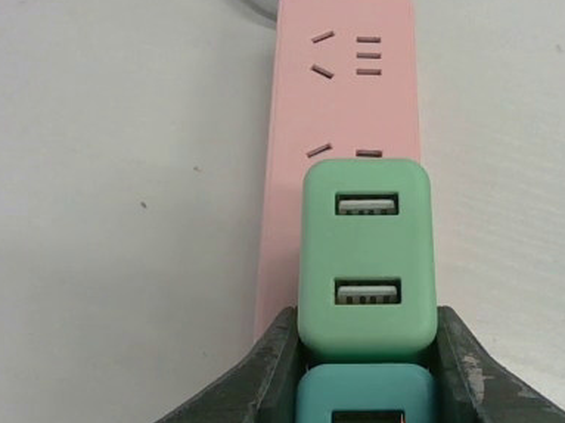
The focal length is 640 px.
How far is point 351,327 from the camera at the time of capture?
11.2 centimetres

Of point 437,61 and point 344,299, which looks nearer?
point 344,299

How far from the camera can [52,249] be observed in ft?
0.68

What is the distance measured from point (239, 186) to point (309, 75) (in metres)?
0.04

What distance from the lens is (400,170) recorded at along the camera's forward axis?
12.6 centimetres

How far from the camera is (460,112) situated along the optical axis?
22.4 cm

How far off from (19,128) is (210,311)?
0.09m

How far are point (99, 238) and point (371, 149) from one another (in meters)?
0.09

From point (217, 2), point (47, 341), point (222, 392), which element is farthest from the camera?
point (217, 2)

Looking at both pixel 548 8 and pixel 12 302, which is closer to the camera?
pixel 12 302

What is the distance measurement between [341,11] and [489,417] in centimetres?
15.8

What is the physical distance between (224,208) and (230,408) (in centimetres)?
12.6

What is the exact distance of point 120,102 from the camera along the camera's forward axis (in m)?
0.23

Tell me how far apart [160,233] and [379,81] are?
8.3cm

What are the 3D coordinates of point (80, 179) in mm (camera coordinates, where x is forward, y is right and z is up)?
(219, -64, 10)

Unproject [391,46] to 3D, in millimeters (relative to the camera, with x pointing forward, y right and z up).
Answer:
(200, 35, 52)

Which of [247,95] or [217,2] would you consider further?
[217,2]

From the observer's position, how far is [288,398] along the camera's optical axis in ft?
0.33

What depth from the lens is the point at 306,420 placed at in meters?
0.11

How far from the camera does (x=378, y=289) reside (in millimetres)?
116

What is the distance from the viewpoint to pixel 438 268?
0.20 meters

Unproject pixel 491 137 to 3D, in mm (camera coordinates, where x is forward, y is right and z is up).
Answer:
(218, 74, 26)

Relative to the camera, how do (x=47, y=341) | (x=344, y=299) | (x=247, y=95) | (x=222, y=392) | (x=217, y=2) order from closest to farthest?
1. (x=222, y=392)
2. (x=344, y=299)
3. (x=47, y=341)
4. (x=247, y=95)
5. (x=217, y=2)
